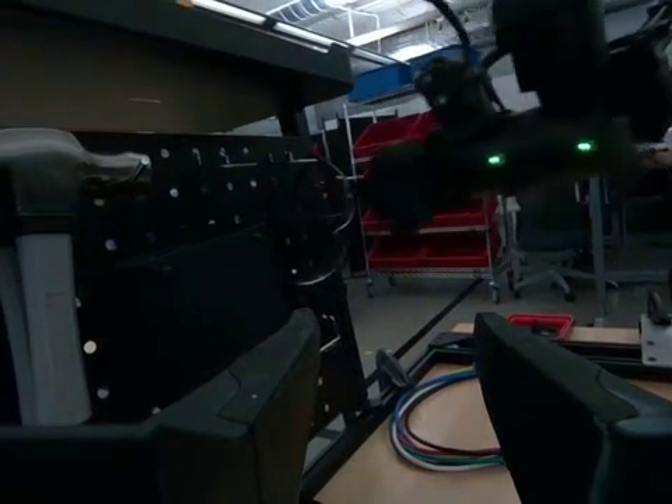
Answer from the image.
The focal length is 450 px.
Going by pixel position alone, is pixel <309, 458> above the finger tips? No.
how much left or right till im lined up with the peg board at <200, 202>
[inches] Just about 5.9in left.
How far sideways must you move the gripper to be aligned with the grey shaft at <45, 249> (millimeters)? Approximately 149mm left.
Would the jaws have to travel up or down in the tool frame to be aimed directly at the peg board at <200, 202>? Go down.
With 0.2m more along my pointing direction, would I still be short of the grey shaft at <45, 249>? No
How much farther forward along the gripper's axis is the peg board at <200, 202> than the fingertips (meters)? Roughly 0.285m ahead of the tips.
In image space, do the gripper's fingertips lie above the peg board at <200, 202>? No.
